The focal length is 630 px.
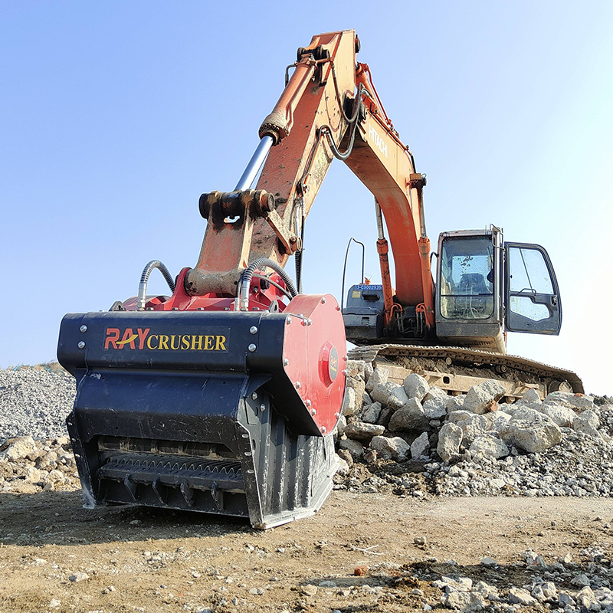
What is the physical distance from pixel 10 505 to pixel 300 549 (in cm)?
206

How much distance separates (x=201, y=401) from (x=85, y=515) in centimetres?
130

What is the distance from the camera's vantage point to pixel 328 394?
3.40 m

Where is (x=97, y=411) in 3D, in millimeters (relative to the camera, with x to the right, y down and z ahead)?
(-1036, 519, 3123)

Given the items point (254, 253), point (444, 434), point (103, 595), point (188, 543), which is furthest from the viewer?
point (444, 434)

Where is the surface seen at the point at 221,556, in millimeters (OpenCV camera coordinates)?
(-385, 1128, 2838)

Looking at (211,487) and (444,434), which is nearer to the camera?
(211,487)

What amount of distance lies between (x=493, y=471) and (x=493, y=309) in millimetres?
3513

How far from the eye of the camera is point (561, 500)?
15.1 ft

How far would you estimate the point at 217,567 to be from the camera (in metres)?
2.70

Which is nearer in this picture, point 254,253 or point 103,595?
point 103,595

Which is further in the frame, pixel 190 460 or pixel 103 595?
pixel 190 460

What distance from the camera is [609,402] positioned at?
28.0ft

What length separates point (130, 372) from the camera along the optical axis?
10.5ft

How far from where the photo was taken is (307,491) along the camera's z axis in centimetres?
355

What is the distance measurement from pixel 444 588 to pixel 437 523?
4.54 ft

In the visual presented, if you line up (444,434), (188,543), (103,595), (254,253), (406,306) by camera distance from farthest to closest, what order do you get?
(406,306) → (444,434) → (254,253) → (188,543) → (103,595)

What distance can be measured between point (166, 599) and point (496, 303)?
6608 millimetres

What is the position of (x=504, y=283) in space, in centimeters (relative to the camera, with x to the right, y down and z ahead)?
(264, -30, 840)

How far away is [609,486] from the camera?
488 cm

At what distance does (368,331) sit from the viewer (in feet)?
29.8

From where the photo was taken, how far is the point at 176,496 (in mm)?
3193

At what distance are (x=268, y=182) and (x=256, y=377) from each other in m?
1.94
